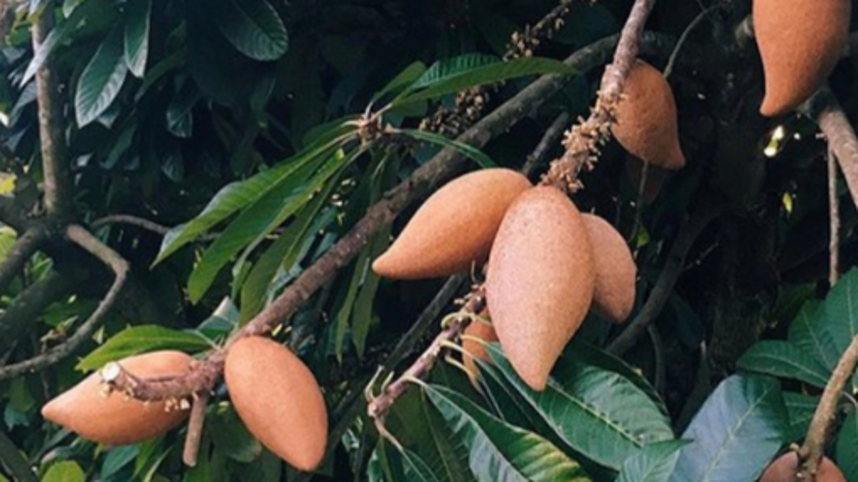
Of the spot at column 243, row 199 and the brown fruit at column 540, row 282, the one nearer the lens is the brown fruit at column 540, row 282.
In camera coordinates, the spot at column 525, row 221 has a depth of 4.3 ft.
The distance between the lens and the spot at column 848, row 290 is 5.3 ft.
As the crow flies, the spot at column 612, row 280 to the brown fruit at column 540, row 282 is 0.4 ft.
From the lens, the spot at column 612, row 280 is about 4.6 ft away.
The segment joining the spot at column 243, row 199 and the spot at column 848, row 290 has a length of 1.9 ft.
